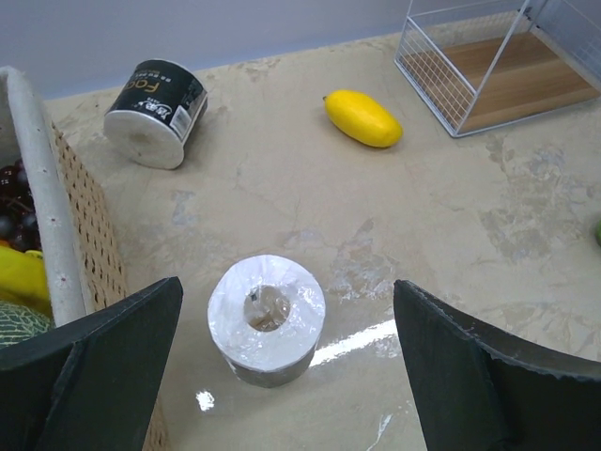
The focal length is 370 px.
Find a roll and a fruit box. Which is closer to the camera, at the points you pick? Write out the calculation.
Roll: pixel (266, 315), depth ≈ 30.3 cm
Fruit box: pixel (82, 258), depth ≈ 27.0 cm
Depths: 27.0 < 30.3
Closer: fruit box
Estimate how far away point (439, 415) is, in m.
0.10
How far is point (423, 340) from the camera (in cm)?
11.3
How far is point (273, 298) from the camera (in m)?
0.31
